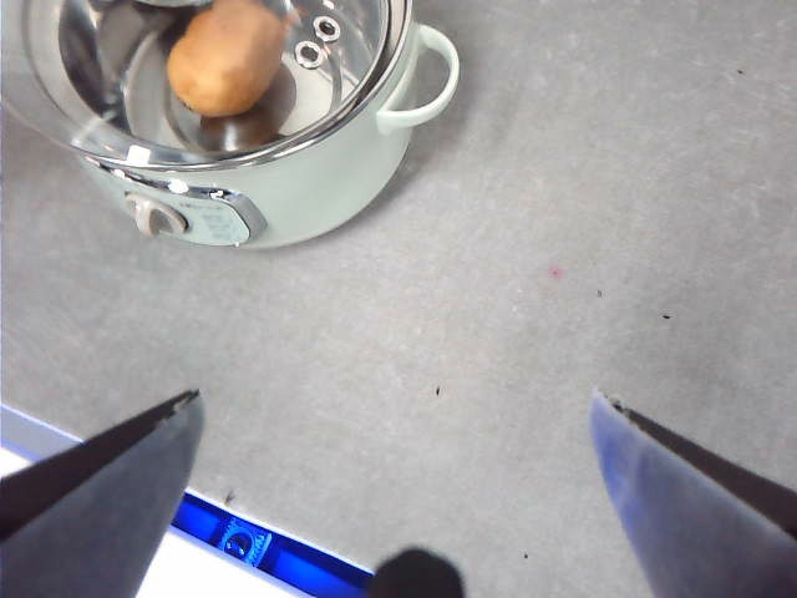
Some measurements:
<question>If the lid at (360, 51) and the potato at (227, 61) swapped places, which way would the lid at (360, 51) have to move across the image, right or left?</question>
<answer>left</answer>
<question>Tracing a straight line with your finger from the lid at (360, 51) toward the potato at (227, 61), do you move left or right?</question>
<answer>left</answer>
